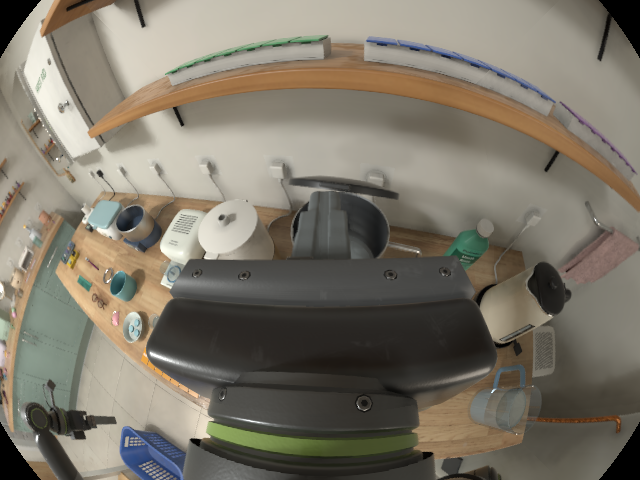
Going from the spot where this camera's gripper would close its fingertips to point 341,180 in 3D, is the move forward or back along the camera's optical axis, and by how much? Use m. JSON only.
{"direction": "forward", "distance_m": 0.089}

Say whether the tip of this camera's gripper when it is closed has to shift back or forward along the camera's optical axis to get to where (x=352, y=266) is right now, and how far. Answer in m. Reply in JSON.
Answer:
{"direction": "back", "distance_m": 0.086}

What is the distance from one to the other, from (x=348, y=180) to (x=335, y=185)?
41 millimetres

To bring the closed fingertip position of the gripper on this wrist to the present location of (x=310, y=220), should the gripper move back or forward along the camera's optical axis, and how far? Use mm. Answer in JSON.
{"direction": "back", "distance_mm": 38}

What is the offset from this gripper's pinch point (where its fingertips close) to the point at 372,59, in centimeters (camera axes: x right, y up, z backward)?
(4.8, 15.1, -0.3)

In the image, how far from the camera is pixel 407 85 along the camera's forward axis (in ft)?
0.49

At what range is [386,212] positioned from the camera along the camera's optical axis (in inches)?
23.13

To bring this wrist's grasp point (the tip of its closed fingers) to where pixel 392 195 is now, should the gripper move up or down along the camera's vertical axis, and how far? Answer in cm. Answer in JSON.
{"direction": "up", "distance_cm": 2.7}

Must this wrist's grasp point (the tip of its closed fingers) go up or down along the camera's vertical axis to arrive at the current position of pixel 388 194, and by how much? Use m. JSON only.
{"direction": "up", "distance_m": 0.027}

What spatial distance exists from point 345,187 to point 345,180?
0.122ft

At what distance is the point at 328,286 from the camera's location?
0.226 ft

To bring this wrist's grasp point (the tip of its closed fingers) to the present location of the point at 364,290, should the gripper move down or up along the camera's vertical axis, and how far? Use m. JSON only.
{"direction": "down", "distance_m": 0.043}

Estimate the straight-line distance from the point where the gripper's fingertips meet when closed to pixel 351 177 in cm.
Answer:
38.1

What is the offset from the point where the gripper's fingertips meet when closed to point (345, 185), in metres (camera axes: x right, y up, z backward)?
(0.022, 0.028, -0.059)

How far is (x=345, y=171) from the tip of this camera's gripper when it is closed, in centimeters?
37.1

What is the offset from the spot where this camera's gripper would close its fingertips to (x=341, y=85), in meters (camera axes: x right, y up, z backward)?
(0.015, 0.111, -0.003)

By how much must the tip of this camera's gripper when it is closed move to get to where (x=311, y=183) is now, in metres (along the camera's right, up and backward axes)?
(-0.014, 0.037, -0.085)

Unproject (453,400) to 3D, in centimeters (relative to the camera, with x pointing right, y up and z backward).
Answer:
(31.2, -37.5, -35.5)

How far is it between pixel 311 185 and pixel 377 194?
0.248 ft

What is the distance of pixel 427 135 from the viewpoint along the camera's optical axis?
1.197 feet
